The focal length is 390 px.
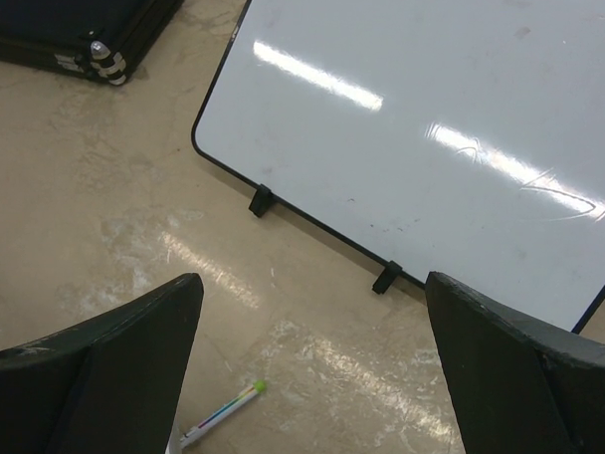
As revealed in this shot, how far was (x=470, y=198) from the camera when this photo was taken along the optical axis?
334mm

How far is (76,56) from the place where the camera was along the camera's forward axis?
500 millimetres

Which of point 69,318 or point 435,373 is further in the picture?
point 69,318

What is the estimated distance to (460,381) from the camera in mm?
112

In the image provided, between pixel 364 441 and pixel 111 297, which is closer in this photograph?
pixel 364 441

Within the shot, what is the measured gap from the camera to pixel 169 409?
11.9cm

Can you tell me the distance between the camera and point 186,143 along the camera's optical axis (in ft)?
1.59

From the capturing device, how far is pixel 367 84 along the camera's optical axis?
0.36 meters

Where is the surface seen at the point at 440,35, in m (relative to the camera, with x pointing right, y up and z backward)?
(0.120, 0.167, -0.338)

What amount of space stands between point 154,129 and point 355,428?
1.349 ft

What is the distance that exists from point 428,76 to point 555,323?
23.6 cm

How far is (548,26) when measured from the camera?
1.004 feet

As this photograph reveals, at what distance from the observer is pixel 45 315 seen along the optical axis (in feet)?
1.31

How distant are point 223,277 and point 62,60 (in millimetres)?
371

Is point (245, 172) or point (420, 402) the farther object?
point (245, 172)

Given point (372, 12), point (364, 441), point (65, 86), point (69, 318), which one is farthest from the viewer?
point (65, 86)

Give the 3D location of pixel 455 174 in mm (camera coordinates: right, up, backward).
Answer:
(134, 46, -338)

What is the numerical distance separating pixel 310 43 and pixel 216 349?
0.31 m

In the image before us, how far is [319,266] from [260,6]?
10.73 inches

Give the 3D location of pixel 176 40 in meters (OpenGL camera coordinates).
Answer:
(-0.181, 0.269, -0.572)

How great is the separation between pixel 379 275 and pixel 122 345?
0.32 m

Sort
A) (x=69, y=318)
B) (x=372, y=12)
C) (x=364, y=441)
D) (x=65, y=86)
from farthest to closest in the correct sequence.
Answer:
(x=65, y=86), (x=69, y=318), (x=372, y=12), (x=364, y=441)

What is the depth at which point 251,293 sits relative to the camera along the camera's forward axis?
393 millimetres
